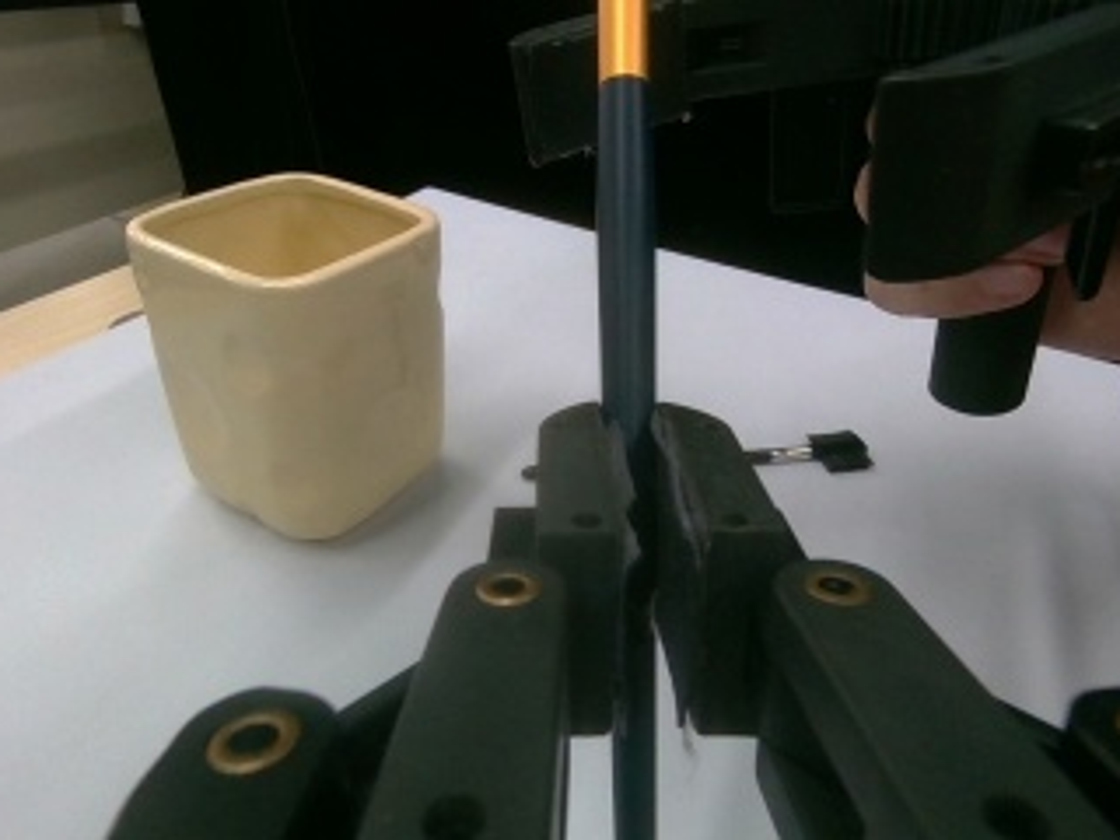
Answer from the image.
Question: Tell me if the cup is wider than 23 centimeters. Reply YES or NO.
Answer: NO

Question: Find the distance between the dark handle near 985,341 and the cup near 274,358. [cm]
Answer: about 19.9 centimeters

